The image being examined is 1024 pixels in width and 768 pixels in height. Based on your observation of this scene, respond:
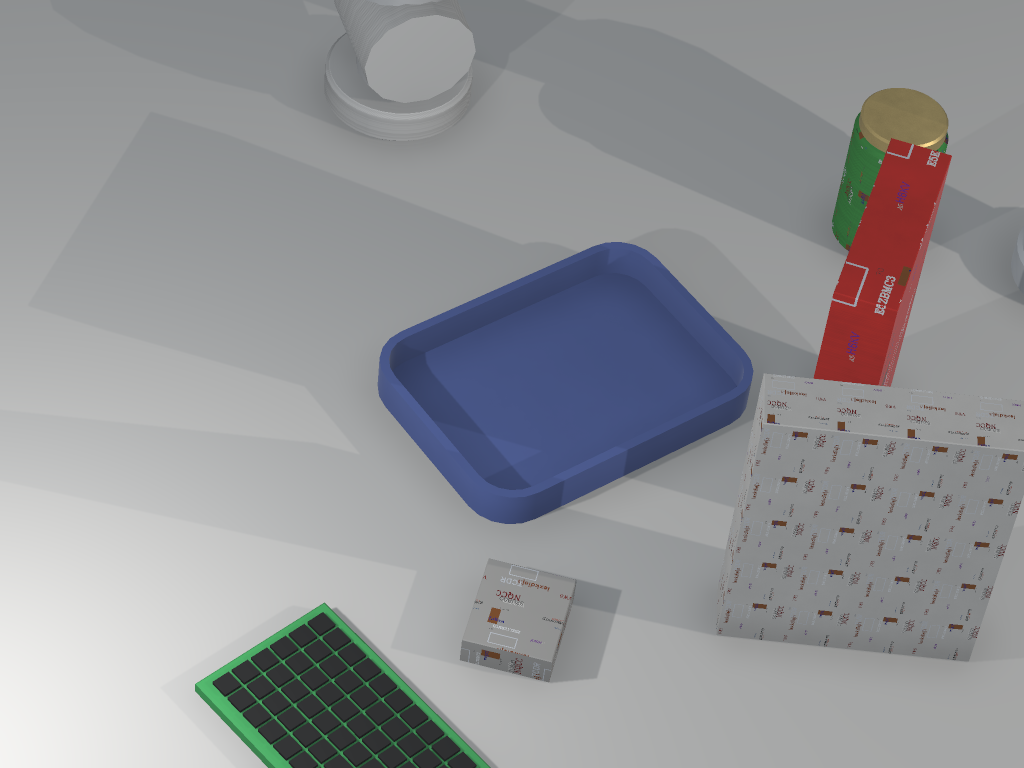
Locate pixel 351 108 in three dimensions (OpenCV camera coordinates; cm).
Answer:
(-14.8, -25.4, 274.5)

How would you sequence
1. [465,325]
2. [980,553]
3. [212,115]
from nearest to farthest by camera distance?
[980,553] → [465,325] → [212,115]

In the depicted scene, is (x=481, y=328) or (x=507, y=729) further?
(x=481, y=328)

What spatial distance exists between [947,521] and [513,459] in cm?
40.6

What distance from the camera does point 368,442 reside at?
251.4cm

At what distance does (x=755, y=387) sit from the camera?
2.592 meters

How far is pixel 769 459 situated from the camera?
2.242 metres

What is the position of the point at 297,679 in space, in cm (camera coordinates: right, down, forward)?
(-16.8, 23.1, 232.4)

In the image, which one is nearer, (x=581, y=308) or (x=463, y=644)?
(x=463, y=644)

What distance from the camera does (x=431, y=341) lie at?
8.457 ft

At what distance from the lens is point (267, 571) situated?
2414 mm

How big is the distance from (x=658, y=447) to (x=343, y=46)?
1.775 feet

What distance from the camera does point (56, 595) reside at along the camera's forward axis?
2380mm

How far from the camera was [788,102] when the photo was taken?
284.1 cm

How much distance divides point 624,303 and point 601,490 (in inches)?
8.52

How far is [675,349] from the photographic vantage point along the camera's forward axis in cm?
261.0

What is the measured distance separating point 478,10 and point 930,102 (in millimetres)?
491
